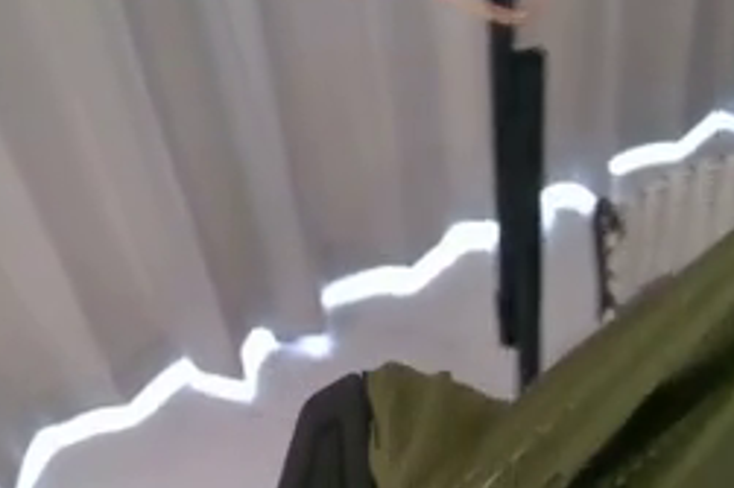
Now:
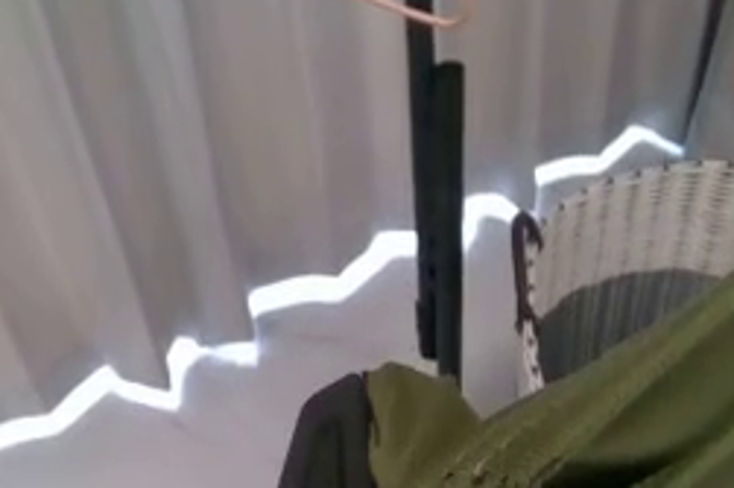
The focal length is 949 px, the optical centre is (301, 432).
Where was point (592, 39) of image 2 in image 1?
[671, 25]
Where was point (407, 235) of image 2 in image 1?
[484, 225]
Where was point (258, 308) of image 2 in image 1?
[331, 301]
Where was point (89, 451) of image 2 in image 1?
[166, 442]
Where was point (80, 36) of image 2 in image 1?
[160, 36]
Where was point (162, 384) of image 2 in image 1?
[237, 376]
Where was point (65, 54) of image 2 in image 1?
[146, 53]
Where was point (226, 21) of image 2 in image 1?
[302, 18]
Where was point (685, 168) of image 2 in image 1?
out of view
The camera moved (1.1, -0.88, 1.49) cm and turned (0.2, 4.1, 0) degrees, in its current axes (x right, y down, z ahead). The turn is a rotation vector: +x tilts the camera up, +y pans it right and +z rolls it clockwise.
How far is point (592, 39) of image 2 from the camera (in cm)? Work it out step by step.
Same point in image 1: (671, 25)
Lens distortion: small
Without the rotation = (671, 25) rotated by (-0.2, -4.1, 0) degrees = (594, 39)
Disparity in x = 594 - 592 = 2 px, too small to triangulate
Estimated depth ≈ 166.9 cm
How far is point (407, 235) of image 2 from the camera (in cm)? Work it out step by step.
Same point in image 1: (484, 225)
Lens distortion: small
Without the rotation = (484, 225) rotated by (-0.2, -4.1, 0) degrees = (414, 231)
Disparity in x = 414 - 407 = 7 px, too small to triangulate
Estimated depth ≈ 175.4 cm
